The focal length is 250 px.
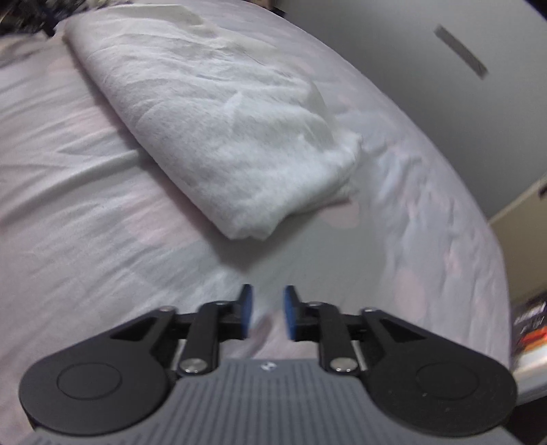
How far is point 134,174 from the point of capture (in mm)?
186

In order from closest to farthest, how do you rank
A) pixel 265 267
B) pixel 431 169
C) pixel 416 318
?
1. pixel 265 267
2. pixel 416 318
3. pixel 431 169

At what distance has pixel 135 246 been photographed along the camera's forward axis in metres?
0.158

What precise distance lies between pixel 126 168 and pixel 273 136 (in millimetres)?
132

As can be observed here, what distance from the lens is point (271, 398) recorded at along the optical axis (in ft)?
0.147

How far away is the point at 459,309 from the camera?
31.0 cm

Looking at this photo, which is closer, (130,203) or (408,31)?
(130,203)

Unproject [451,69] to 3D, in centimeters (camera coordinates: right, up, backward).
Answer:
(118.0, 103.7, -109.4)

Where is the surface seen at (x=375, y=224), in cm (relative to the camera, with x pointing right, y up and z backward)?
(12.9, 0.6, -29.6)

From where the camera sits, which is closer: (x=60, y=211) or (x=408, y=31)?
(x=60, y=211)

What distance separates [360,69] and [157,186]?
1.886 meters

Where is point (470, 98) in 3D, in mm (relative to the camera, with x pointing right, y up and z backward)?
(1290, 843, -1099)

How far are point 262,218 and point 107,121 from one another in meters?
0.180

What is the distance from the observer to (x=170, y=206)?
18.7cm

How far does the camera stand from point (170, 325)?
7.6 centimetres

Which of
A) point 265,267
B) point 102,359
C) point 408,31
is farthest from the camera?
point 408,31

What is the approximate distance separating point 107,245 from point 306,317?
0.138 meters

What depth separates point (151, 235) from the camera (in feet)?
0.550

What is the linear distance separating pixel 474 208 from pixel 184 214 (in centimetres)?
96.3

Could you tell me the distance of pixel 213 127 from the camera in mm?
191

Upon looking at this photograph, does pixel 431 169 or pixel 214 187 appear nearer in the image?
pixel 214 187

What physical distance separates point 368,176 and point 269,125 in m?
0.198

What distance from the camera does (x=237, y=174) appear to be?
183 millimetres
